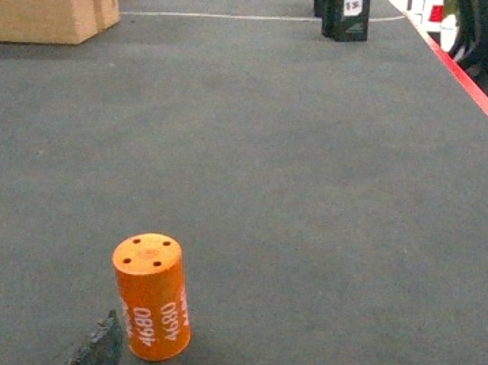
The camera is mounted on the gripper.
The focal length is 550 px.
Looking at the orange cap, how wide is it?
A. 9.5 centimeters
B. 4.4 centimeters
B.
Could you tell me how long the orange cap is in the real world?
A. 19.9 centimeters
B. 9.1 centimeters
B.
